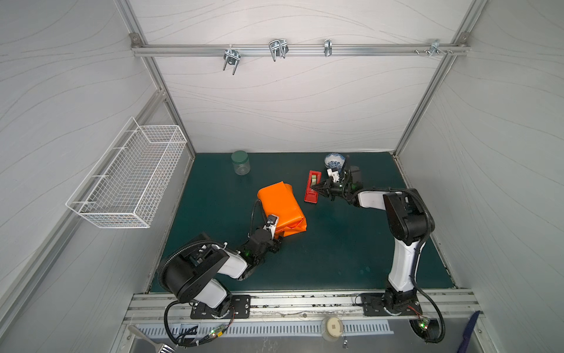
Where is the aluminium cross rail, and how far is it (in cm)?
(137, 49), 78.7 cm
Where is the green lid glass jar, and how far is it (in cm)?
(240, 158), 107.7 cm
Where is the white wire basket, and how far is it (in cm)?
(132, 185), 70.5 cm
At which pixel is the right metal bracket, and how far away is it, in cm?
(434, 47), 78.6 cm
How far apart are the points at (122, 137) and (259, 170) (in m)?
0.599
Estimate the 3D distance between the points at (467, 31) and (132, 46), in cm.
123.1
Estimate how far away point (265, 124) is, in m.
1.136
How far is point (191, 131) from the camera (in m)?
1.164
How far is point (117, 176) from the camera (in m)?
0.677
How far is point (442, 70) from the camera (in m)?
0.899
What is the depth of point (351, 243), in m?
0.895
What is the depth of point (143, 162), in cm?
76.7
